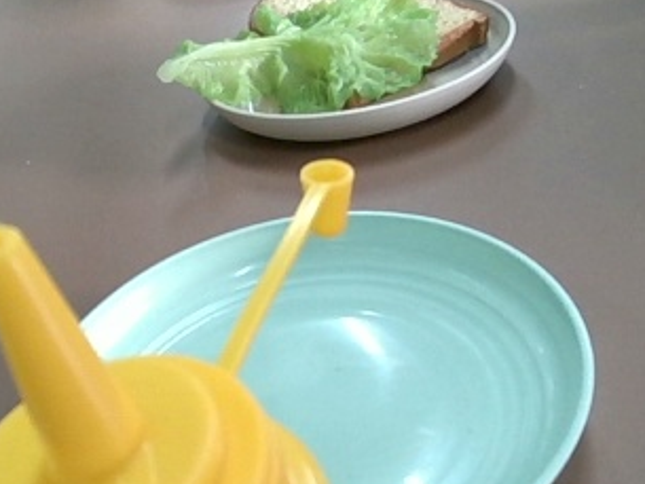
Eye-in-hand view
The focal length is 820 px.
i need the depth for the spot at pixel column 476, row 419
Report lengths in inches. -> I'd say 10.9 in.
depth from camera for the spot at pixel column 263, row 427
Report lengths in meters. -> 0.093 m from the camera.
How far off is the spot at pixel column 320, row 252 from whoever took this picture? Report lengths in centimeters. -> About 36.2 cm from the camera.
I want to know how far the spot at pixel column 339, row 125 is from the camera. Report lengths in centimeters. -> 46.4 cm, roughly.
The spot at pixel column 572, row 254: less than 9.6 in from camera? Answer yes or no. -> no
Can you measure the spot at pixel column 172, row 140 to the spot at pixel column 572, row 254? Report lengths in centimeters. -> I get 27.5 cm.
